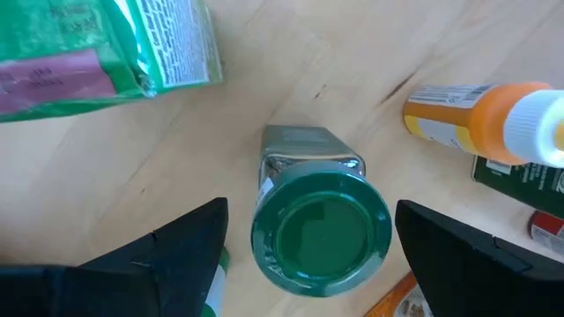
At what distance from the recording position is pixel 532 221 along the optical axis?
221 mm

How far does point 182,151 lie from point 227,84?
0.053m

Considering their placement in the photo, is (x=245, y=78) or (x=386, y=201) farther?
(x=386, y=201)

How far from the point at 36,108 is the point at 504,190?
23.0 cm

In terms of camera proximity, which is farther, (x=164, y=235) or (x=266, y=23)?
(x=266, y=23)

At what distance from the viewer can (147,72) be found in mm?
63

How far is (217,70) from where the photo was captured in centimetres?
15.4

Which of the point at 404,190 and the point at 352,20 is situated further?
the point at 404,190

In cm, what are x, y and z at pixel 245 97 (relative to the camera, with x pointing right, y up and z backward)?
(-2.5, 4.1, -18.2)

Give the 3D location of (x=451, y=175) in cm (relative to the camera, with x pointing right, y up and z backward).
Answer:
(12.2, -1.0, -20.7)

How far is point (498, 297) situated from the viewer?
2.38 inches

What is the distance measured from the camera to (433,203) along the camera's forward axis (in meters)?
0.212

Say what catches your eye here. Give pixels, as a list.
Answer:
- green-capped spice jar (319, 231)

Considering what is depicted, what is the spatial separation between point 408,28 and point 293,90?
0.082m

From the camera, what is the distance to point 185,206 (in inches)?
7.76

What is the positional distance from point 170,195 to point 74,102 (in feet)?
0.460

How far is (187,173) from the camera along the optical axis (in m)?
0.191

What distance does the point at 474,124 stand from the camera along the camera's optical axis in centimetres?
12.5
